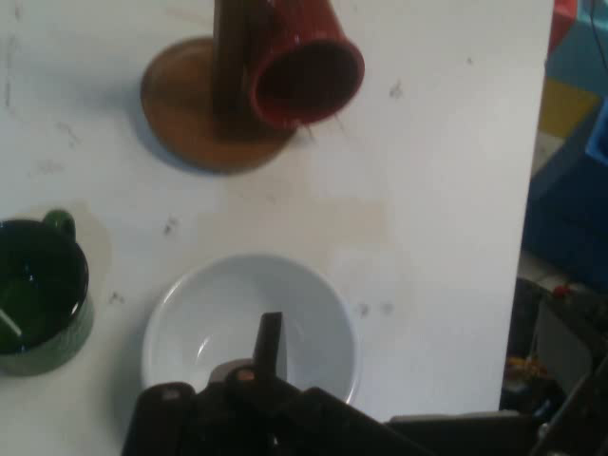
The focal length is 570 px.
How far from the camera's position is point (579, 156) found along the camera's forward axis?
94.8 centimetres

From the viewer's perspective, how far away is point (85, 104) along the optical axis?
52.3 centimetres

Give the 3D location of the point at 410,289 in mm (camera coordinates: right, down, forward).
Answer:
(93, 54, 503)

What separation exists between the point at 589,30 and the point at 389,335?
2.975ft

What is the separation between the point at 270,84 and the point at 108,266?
0.697ft

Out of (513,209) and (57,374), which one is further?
(513,209)

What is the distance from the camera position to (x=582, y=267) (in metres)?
1.124

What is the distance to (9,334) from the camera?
1.340 feet

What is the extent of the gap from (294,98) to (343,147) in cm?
7.1

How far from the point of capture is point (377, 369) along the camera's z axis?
1.528ft

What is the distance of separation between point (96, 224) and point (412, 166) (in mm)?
296

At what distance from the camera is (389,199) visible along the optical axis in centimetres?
54.0

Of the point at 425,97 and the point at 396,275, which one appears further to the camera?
the point at 425,97

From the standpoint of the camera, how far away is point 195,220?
1.617ft

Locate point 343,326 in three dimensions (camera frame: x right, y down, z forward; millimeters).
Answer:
(29, 75, 432)

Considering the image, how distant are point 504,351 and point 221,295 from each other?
24.7 cm

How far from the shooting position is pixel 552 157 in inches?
43.75

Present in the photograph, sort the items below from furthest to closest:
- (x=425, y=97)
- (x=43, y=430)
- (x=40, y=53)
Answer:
1. (x=425, y=97)
2. (x=40, y=53)
3. (x=43, y=430)

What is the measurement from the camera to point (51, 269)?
41.1 centimetres

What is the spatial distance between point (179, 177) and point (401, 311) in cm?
22.7

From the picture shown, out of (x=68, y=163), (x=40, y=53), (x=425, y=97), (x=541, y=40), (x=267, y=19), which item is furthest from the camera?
(x=541, y=40)

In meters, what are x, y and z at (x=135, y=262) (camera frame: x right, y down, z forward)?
(-0.137, 0.029, 0.467)

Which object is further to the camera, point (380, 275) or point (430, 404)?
point (380, 275)
